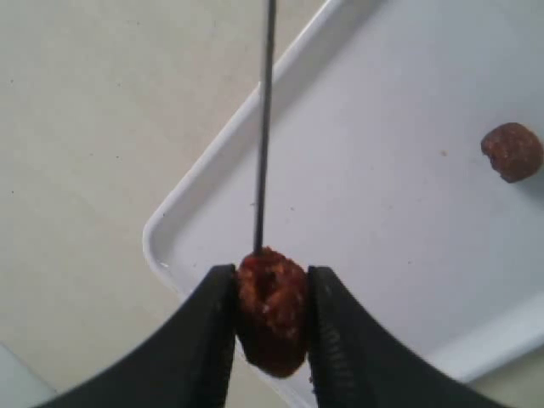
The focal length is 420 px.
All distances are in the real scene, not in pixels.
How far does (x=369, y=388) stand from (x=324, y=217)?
0.578 ft

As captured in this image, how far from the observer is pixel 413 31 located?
19.3 centimetres

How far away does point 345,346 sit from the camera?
77 mm

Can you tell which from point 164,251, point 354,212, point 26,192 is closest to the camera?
point 354,212

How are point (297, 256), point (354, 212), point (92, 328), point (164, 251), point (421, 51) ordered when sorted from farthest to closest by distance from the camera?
point (92, 328) → point (164, 251) → point (297, 256) → point (354, 212) → point (421, 51)

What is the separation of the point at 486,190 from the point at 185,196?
167 millimetres

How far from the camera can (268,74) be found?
217 millimetres

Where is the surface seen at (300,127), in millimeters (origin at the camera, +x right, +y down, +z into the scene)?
(16, -31, 225)

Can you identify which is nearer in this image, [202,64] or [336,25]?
[336,25]

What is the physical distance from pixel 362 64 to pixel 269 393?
230 mm

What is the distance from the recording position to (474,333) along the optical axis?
0.757ft

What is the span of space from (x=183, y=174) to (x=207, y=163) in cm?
2.6

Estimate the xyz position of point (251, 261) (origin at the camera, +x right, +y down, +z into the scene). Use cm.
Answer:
(-0.5, 2.1, 11.5)

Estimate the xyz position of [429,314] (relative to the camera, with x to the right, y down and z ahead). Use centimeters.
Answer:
(8.9, 7.3, 23.6)

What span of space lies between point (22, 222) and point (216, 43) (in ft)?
0.715

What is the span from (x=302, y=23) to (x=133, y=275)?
21.0 cm

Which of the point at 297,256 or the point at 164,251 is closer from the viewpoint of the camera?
the point at 297,256

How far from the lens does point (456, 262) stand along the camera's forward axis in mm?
221

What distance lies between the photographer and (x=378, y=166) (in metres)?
0.218

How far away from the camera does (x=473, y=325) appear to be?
230mm

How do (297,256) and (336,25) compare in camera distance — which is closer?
(336,25)

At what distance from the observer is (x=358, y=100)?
0.211 meters

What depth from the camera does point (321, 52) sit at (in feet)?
0.682
